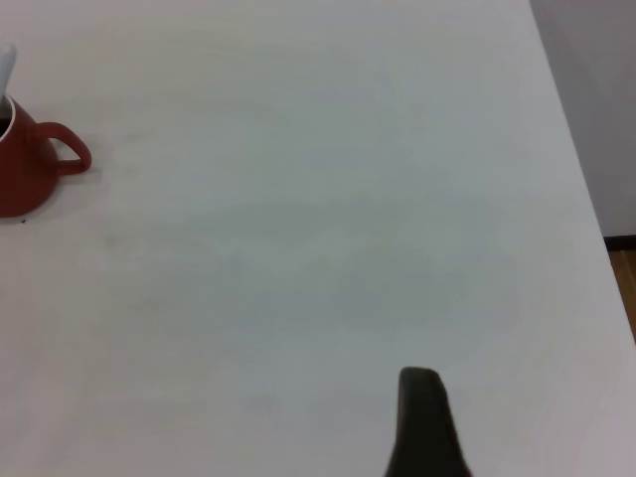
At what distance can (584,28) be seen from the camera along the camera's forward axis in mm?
712

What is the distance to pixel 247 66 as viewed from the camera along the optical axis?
0.63 m

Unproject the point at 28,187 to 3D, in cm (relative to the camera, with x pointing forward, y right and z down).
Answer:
(52.3, -24.4, -4.8)

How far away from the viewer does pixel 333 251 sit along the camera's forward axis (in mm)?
527

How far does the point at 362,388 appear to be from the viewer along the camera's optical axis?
0.47 m

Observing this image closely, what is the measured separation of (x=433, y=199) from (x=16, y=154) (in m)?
0.36

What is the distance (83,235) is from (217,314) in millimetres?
145

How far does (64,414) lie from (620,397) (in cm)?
42.4

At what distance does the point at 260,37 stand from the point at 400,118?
0.18 m

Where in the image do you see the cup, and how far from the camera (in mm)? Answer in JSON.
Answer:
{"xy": [29, 169], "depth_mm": 514}

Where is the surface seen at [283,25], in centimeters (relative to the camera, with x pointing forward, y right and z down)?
(65.3, -3.1, -23.5)

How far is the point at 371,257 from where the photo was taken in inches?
20.62

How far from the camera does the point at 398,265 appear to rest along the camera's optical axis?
20.47 inches

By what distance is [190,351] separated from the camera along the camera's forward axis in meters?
0.48

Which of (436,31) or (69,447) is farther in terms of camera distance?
(436,31)

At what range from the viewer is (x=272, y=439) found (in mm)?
451
